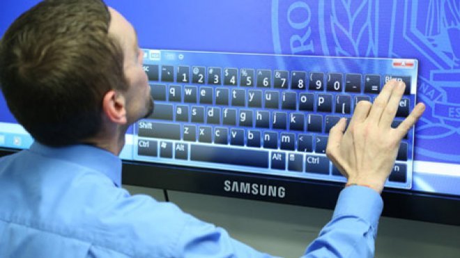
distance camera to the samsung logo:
5 feet
